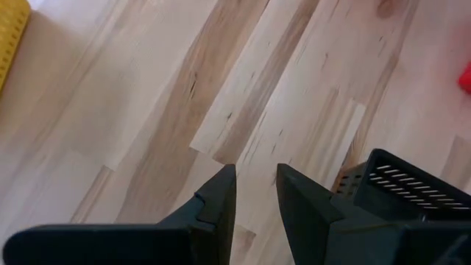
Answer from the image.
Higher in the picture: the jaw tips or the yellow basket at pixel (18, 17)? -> The yellow basket at pixel (18, 17) is higher in the picture.
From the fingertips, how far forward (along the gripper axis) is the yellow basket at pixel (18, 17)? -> About 12.0 cm, forward only.
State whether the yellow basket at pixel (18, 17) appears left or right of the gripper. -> Going by the photo, left.
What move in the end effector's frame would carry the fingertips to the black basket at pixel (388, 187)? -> Move 12.3 cm right, 5.9 cm down and 8.4 cm forward.
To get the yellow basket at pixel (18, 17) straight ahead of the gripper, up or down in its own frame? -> It's up.
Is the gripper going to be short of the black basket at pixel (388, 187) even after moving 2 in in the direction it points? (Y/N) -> Y
